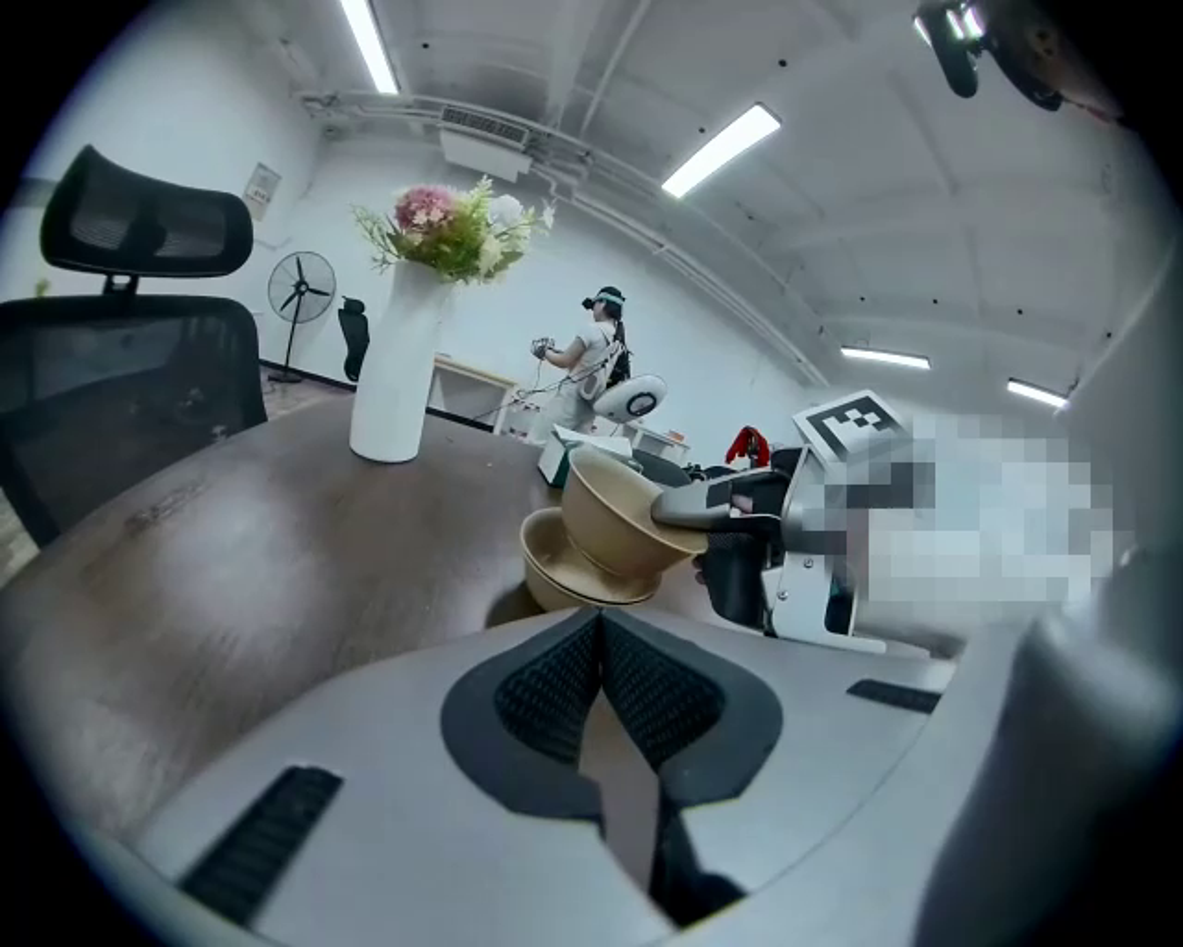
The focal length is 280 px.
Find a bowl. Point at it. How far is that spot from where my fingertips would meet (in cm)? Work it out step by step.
Where the fingertips would meet: at (612, 599), depth: about 11.0 cm
Bowl: at (610, 515), depth: about 15.9 cm
Ahead = object depth - fingertip depth = 15.9 - 11.0 = 4.9 cm
Right of the fingertips: about 0.2 cm
Down from the fingertips: about -2.8 cm
Total distance = sqrt(ahead^2 + right^2 + down^2) = sqrt(4.9^2 + 0.2^2 + (-2.8)^2) = 5.6 cm
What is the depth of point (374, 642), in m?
0.12
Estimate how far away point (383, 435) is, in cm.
28.5
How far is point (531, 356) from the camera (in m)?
2.96
